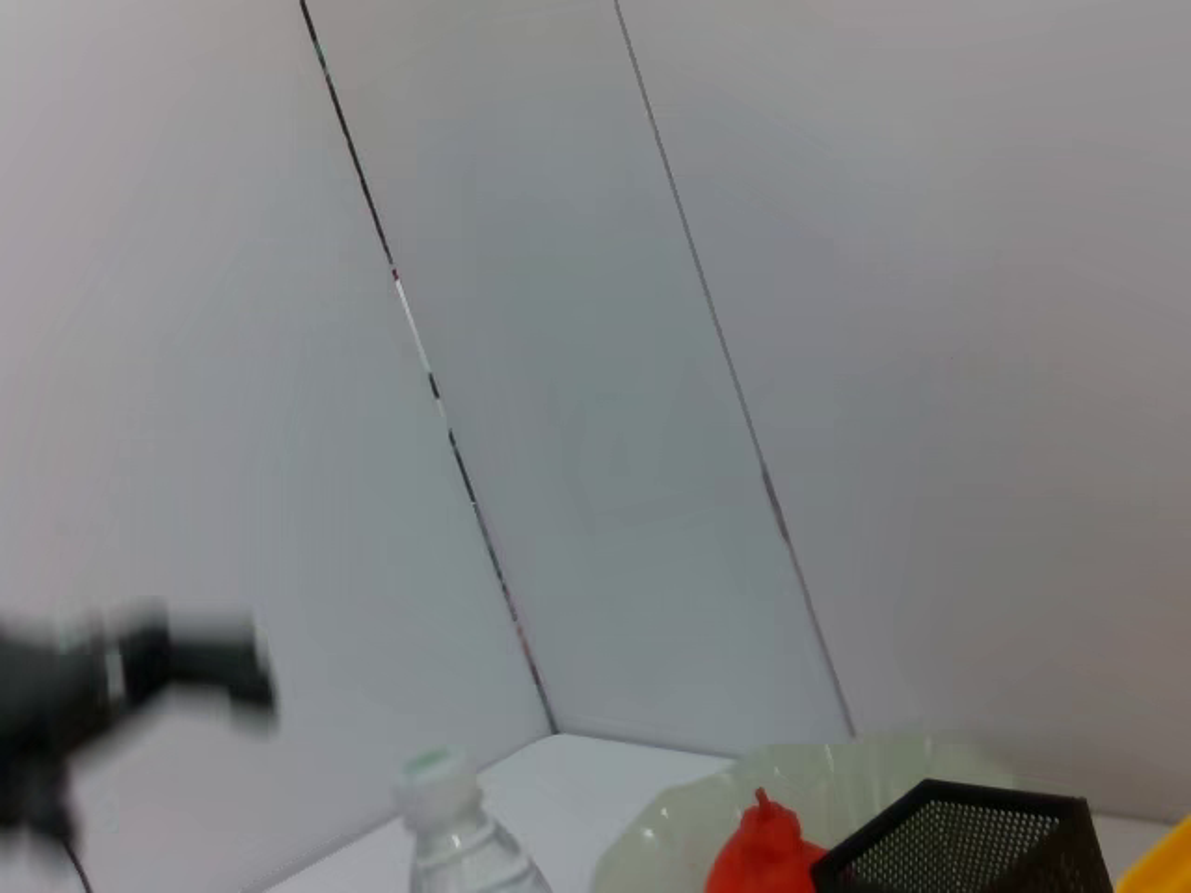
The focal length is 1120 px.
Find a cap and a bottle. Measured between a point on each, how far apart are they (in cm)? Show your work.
Cap: at (436, 786), depth ≈ 43.8 cm
Bottle: at (466, 854), depth ≈ 44.2 cm
Offset across the image ≈ 3.0 cm
Depth offset = 44.2 - 43.8 = 0.4 cm
Straight-line distance = sqrt(offset across the image^2 + depth offset^2) = sqrt(3.0^2 + 0.4^2) = 3.0 cm
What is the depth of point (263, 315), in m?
0.968
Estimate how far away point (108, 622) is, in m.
0.875
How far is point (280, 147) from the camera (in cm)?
99.4
